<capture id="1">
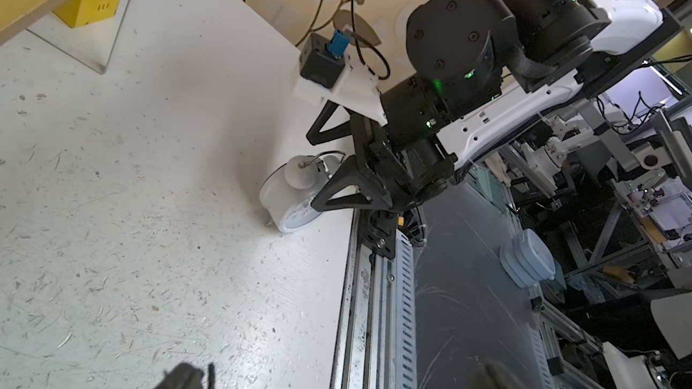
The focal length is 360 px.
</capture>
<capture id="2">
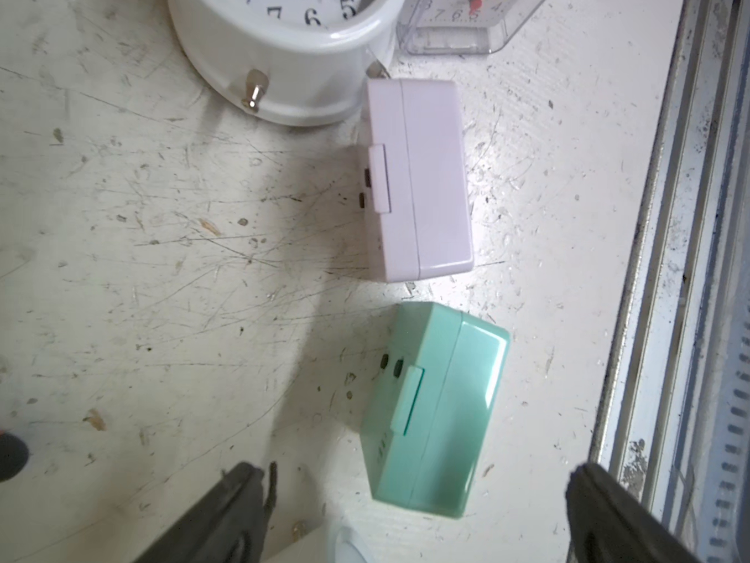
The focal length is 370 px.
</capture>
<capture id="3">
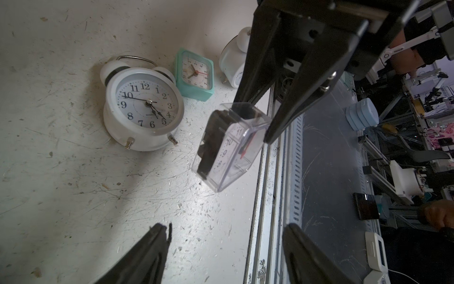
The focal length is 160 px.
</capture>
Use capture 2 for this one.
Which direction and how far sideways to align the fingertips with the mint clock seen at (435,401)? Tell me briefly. My estimate is 0.6 cm to the right.
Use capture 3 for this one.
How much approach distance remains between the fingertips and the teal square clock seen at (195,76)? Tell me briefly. Something like 20.4 cm.
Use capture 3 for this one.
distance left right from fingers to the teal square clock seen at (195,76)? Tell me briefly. 4.7 cm to the left, more or less.
